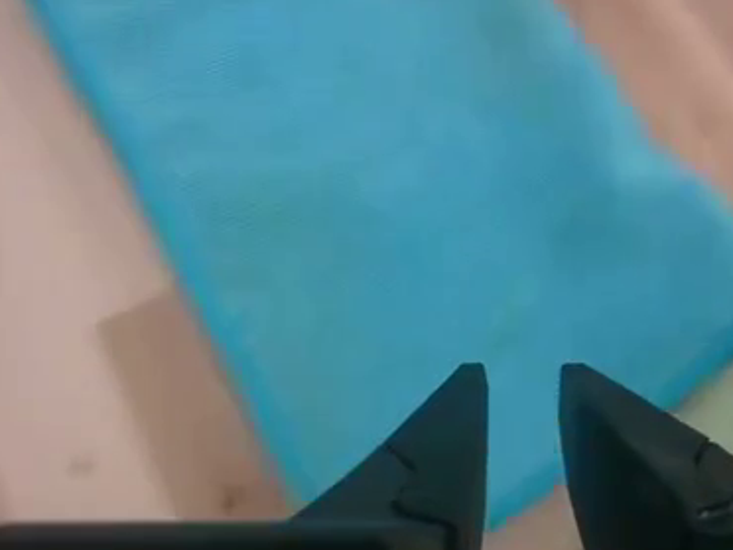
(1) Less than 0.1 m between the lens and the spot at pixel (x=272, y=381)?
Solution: no
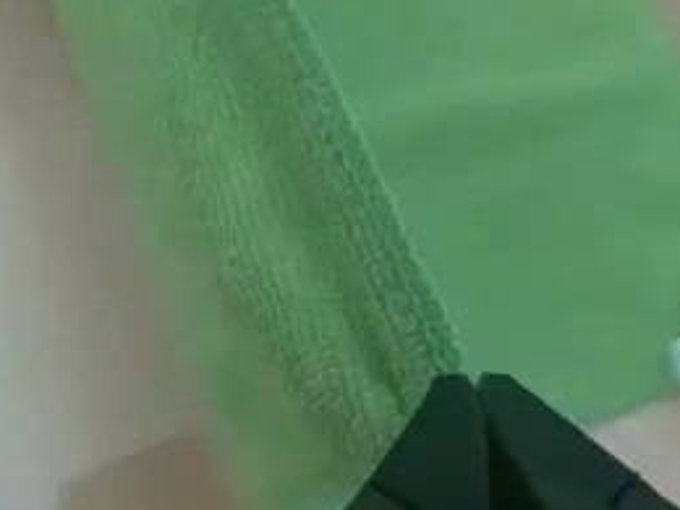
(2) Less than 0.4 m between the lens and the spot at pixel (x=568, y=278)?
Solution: yes
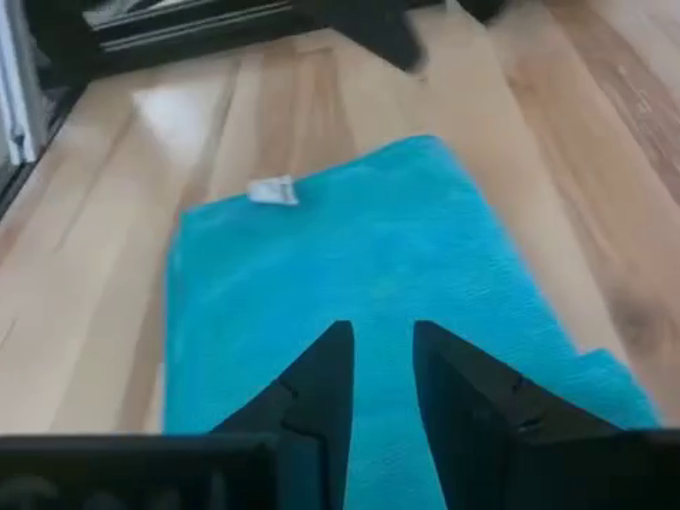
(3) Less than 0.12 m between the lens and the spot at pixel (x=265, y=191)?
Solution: no
